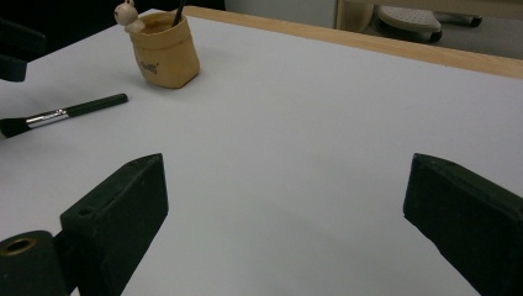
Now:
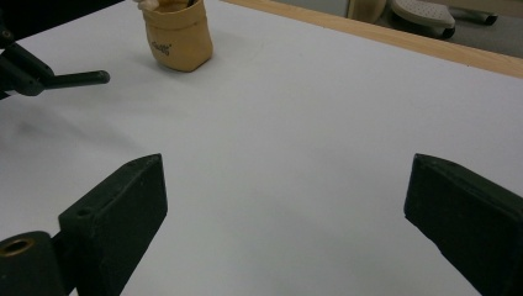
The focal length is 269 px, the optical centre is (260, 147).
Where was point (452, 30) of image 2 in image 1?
[439, 34]
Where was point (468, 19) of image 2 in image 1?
[453, 22]
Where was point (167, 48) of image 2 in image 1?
[154, 67]
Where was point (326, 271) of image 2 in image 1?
[313, 273]
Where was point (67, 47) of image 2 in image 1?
[60, 72]
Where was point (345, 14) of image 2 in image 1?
[334, 25]
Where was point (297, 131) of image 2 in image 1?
[283, 138]
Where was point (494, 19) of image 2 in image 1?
[478, 21]
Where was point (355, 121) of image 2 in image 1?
[339, 125]
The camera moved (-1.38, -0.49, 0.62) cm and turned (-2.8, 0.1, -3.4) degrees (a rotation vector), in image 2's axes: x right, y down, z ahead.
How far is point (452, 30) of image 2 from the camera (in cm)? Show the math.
In image 1: (439, 34)
Lens distortion: small
Corrected for the turn = (439, 34) rotated by (2.8, -0.1, 3.4) degrees = (449, 29)
Disparity in x = 449 - 452 = -3 px, too small to triangulate
Depth: about 153.4 cm
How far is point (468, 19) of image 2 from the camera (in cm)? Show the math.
In image 1: (453, 22)
Lens distortion: small
Corrected for the turn = (453, 22) rotated by (2.8, -0.1, 3.4) degrees = (464, 18)
Disparity in x = 464 - 468 = -4 px, too small to triangulate
Depth: about 169.6 cm
